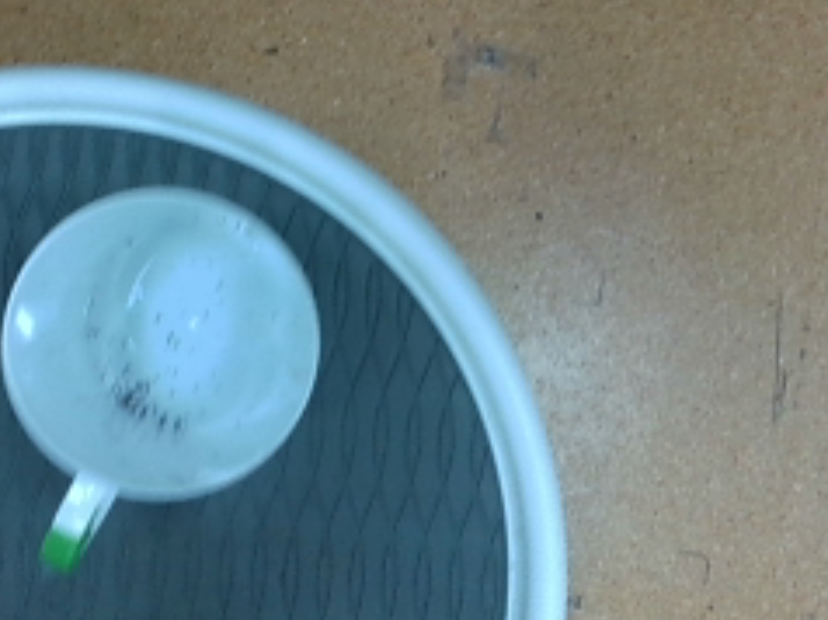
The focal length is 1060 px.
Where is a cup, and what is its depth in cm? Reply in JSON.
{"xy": [161, 332], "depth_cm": 31.2}
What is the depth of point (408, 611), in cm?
32.2
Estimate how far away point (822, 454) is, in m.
0.502
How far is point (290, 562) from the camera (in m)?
0.324
